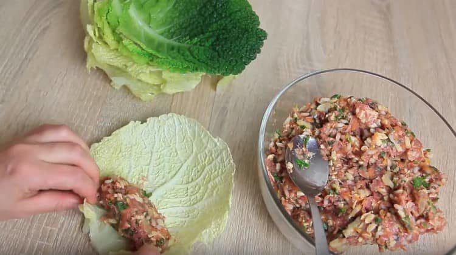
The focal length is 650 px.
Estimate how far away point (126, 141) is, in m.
0.739
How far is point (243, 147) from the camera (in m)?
0.761
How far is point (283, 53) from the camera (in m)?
0.844
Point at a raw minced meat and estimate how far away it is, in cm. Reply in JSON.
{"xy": [361, 175], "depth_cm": 67.5}
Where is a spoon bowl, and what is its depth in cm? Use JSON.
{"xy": [310, 173], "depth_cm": 67.6}
